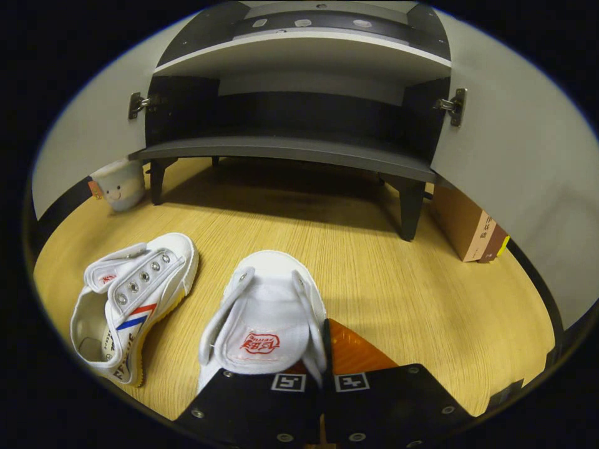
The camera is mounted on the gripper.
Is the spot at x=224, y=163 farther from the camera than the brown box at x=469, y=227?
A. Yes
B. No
A. Yes
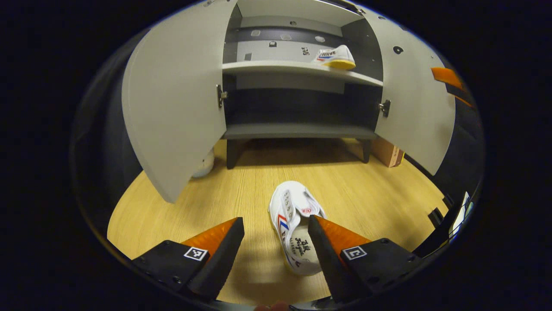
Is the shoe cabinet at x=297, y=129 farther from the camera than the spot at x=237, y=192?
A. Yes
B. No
A. Yes
